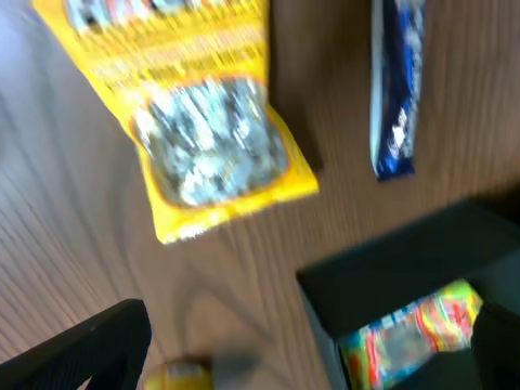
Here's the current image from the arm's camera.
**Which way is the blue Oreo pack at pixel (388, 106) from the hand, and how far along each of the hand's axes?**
5.7 cm to the right, 1.9 cm up and 18.2 cm forward in the hand's frame.

